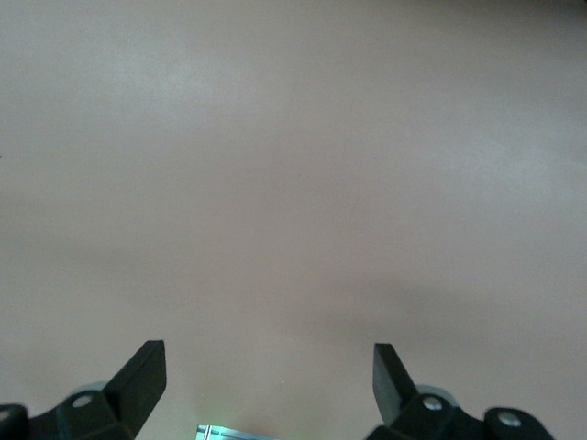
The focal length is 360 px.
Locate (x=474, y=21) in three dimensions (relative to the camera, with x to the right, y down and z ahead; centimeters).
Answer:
(27.9, -31.2, 54.8)

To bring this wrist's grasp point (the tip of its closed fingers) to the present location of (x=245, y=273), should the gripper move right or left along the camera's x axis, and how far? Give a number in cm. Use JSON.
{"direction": "left", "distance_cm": 7.7}

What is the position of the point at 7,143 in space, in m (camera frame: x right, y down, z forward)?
(-0.474, -0.129, 0.579)

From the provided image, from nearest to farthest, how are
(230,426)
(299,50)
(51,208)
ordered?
1. (299,50)
2. (51,208)
3. (230,426)

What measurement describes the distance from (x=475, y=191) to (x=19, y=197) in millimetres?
770

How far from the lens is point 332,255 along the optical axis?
0.613m

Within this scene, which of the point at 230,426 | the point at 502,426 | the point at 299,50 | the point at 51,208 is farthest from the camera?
the point at 230,426

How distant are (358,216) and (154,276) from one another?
0.368 m

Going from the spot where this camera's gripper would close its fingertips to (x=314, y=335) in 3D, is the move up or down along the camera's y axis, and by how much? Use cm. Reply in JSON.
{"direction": "down", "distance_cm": 14.7}

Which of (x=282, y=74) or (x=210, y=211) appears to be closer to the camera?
(x=282, y=74)

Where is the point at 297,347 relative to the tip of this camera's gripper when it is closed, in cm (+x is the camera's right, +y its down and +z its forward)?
(1.4, 17.0, 47.9)

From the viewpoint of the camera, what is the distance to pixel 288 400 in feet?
2.170

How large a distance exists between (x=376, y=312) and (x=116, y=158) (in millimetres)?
516

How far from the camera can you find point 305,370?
0.651 metres

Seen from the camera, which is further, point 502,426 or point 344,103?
point 344,103

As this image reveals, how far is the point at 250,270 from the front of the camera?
2.027ft

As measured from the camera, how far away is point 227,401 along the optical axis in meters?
0.662

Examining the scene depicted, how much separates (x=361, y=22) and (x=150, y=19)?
0.328 meters

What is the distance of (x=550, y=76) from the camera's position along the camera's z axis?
1.845ft

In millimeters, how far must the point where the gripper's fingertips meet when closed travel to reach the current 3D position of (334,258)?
457

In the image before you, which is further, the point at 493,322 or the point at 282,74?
the point at 493,322

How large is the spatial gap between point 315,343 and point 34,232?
527 millimetres

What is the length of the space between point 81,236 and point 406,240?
56.0 centimetres

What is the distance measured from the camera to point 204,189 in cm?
59.3

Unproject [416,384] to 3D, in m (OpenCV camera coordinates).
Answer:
(0.223, 0.301, 0.649)

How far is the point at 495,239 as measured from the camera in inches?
23.95

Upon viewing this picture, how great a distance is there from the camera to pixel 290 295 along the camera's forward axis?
2.053 feet
